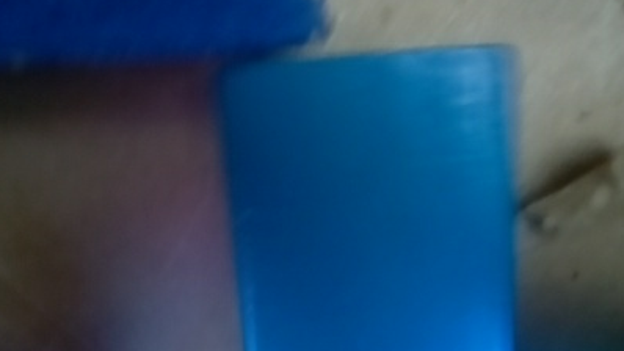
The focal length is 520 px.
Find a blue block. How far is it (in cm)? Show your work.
Location: (372, 160)
Edges: (241, 316), (512, 305)
Size in the image = sqrt((512 - 241)^2 + (316 - 305)^2) = 271 px
Real size ≈ 3.1 cm
Depth = focal length * real size / size in the image = 520 * 3.1 / 271 = 5.9 cm
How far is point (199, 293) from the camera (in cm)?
7.2
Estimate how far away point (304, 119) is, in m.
0.054
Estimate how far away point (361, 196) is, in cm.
5.5
